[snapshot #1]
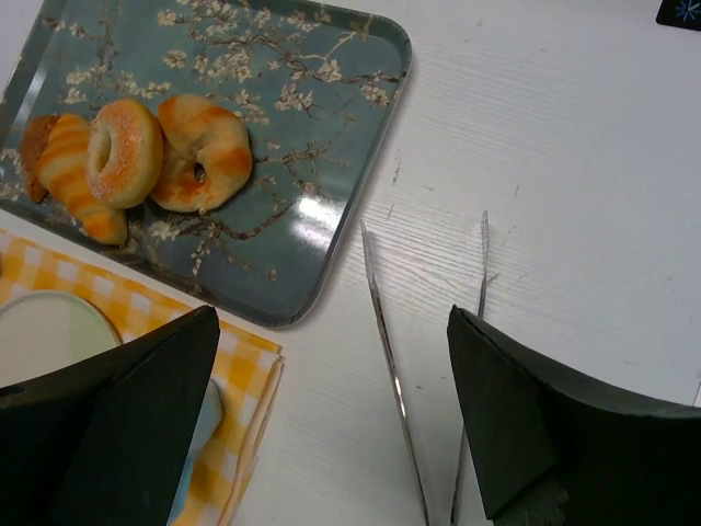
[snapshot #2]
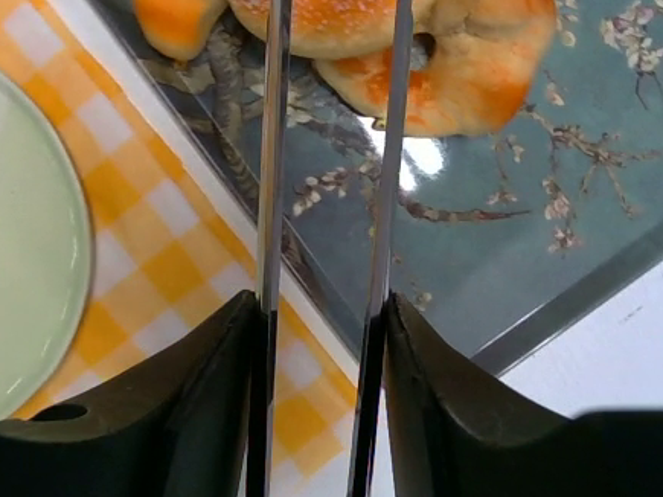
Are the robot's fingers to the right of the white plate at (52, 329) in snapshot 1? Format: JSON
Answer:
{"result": true}
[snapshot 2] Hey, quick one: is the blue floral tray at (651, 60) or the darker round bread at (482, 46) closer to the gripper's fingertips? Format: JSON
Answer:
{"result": "darker round bread"}
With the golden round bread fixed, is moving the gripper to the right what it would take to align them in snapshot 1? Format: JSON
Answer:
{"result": false}
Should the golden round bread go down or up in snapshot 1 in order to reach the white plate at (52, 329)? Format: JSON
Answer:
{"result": "down"}
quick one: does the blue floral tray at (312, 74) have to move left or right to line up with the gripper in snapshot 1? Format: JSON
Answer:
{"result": "right"}
